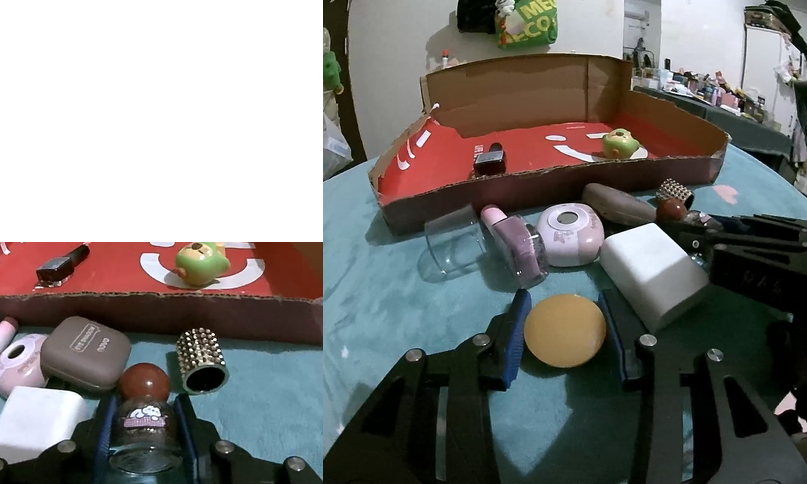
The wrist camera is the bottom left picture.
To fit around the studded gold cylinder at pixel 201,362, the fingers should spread 0.024 m.
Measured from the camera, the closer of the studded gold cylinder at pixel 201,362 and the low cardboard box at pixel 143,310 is the studded gold cylinder.
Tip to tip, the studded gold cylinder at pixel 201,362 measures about 0.037 m.
